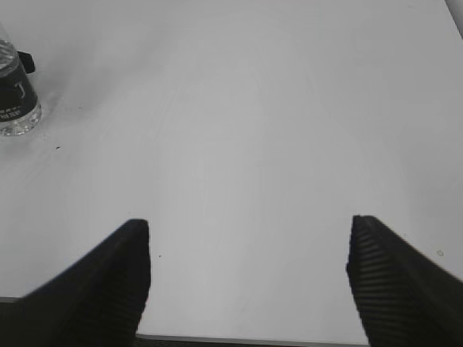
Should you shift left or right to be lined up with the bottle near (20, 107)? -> Left, I think.
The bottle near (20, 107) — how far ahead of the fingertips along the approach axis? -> 306 mm along the approach axis.
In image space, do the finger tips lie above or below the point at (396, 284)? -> In the picture, the finger tips are above the point at (396, 284).
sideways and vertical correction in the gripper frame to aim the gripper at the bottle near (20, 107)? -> You'd move 237 mm left and 42 mm down.
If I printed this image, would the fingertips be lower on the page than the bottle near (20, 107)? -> Yes.
